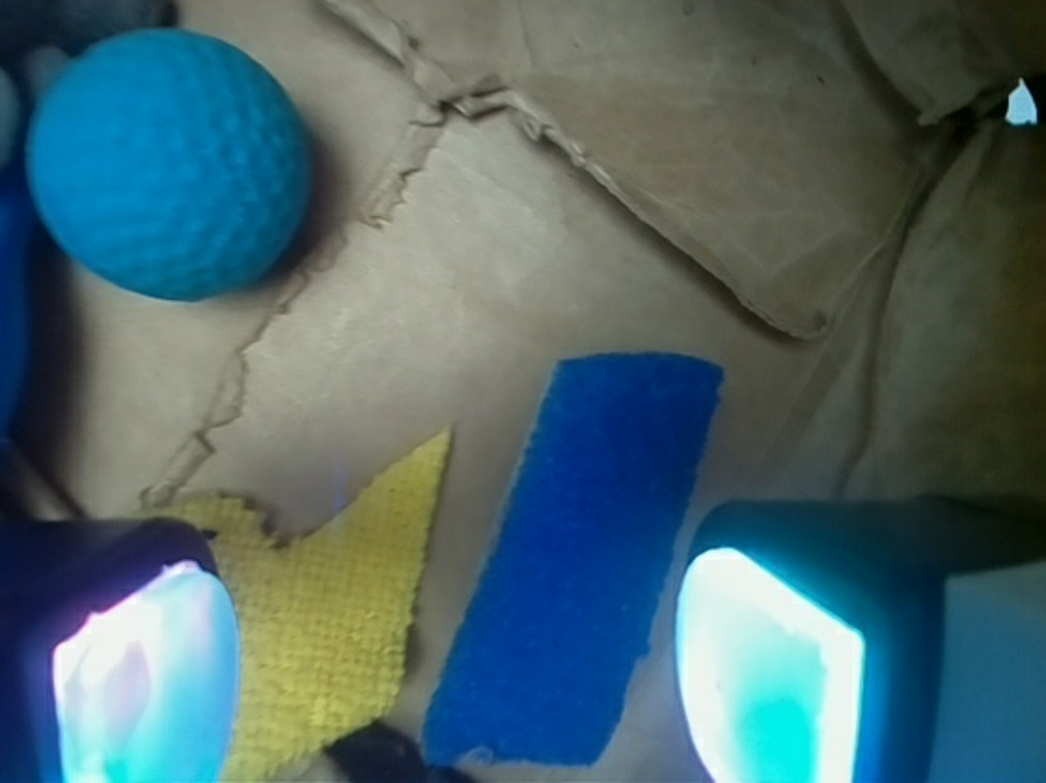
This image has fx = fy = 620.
Not the length, the width: how wide is the teal ball? Answer: ~1.6 inches
Given the teal ball and the yellow cloth, return the one farther from the camera. Answer: the yellow cloth
The blue sponge is how far from the camera? Answer: ~3.6 inches
